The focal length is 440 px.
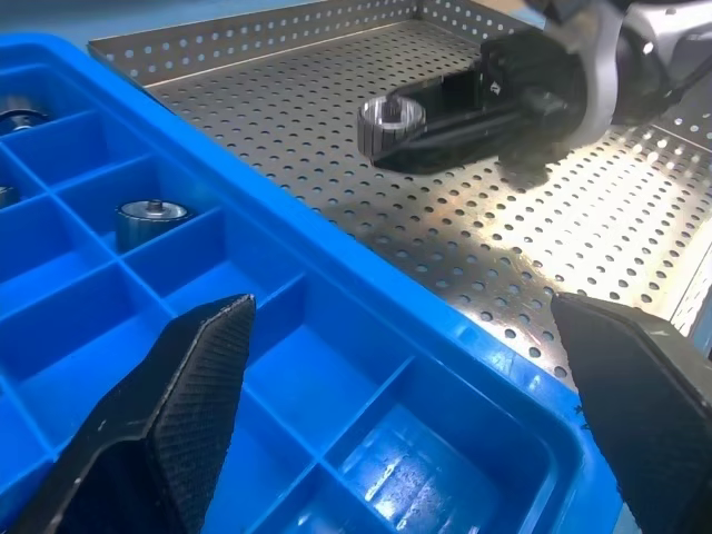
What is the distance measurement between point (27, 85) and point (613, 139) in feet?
1.511

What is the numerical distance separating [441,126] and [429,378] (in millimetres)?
124

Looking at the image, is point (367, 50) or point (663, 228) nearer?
point (663, 228)

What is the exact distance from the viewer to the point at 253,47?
0.426 meters

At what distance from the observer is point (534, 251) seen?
28.2 cm

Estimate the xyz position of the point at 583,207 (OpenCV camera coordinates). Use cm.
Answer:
(16.9, -4.7, 32.2)

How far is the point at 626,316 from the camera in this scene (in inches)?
3.12

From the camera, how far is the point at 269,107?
1.222 feet

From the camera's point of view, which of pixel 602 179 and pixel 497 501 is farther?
pixel 602 179

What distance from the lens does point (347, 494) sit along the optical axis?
0.435ft

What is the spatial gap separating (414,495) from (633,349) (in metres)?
0.113

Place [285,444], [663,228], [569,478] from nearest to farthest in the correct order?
[569,478]
[285,444]
[663,228]

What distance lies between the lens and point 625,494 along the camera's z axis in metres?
0.074

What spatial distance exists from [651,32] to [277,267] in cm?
20.2

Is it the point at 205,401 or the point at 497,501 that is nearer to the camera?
the point at 205,401

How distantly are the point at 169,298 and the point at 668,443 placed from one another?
0.192 meters

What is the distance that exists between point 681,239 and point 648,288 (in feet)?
0.235

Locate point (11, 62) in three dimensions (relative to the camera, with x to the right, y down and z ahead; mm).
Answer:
(-200, -121, 250)

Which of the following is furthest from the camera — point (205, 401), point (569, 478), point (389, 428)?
point (389, 428)

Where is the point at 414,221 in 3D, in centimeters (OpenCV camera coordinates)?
(3.8, -3.2, 28.7)

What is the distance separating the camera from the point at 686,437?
62 mm

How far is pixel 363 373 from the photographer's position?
187 millimetres

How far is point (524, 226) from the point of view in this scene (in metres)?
0.298
